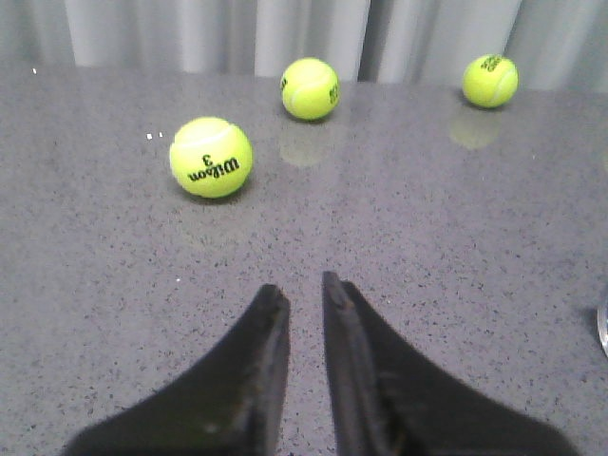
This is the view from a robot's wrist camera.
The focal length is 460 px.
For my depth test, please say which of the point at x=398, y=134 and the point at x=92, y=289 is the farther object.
the point at x=398, y=134

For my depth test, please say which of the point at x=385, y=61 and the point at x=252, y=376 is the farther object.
the point at x=385, y=61

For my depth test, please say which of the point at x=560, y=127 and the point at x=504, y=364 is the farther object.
the point at x=560, y=127

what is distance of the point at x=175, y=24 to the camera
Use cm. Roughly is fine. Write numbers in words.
sixty centimetres

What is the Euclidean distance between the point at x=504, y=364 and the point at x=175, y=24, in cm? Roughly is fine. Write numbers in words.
fifty-four centimetres

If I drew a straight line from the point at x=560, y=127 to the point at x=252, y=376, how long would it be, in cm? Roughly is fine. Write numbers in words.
sixty-two centimetres

